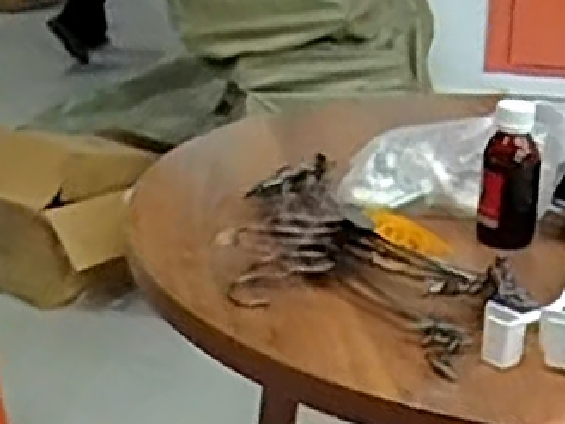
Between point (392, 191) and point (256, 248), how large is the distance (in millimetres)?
171

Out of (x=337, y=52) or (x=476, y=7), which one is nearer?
(x=337, y=52)

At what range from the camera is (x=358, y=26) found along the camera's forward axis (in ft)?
6.537

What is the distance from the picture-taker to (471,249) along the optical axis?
0.816 metres

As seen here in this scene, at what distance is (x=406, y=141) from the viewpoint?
0.917m

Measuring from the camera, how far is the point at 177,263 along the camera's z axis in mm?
799

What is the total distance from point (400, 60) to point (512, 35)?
0.937 metres

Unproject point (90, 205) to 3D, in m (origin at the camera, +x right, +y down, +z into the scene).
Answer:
(-0.368, -0.016, 2.141)

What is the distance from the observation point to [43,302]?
2.201m

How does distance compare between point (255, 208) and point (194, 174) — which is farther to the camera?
point (194, 174)

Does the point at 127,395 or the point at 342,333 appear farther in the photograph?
the point at 127,395

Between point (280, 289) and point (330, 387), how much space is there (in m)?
0.117

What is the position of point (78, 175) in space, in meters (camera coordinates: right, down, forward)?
(-0.399, -0.074, 2.183)

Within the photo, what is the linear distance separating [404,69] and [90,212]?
66.6cm

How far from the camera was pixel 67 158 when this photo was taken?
2202mm

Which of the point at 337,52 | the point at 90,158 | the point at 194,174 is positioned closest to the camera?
the point at 194,174

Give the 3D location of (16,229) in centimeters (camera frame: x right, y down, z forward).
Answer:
(-51.8, 3.0, 219.9)

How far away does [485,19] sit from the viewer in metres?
2.878

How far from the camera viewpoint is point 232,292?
0.742 metres

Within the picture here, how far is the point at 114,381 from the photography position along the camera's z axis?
70.32 inches

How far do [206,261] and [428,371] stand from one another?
0.720 feet

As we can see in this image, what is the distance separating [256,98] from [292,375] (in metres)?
1.377

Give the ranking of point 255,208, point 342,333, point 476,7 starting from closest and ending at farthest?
point 342,333 → point 255,208 → point 476,7
